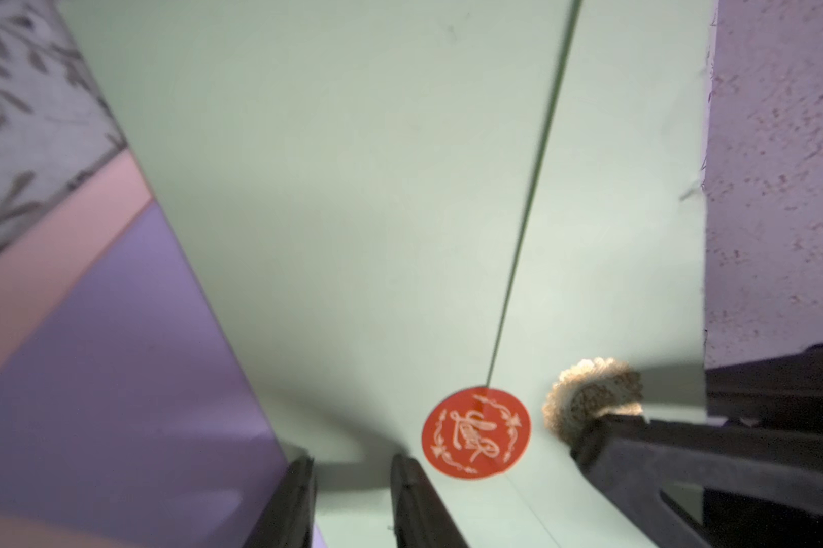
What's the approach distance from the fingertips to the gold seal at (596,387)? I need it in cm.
0.9 cm
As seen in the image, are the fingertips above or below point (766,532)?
above
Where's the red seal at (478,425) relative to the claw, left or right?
right
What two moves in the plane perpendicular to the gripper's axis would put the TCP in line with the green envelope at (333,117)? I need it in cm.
0.6 cm to the left, 8.5 cm up
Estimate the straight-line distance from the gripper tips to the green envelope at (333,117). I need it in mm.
86 mm
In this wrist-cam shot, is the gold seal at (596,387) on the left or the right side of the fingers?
right
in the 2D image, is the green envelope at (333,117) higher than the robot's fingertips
yes
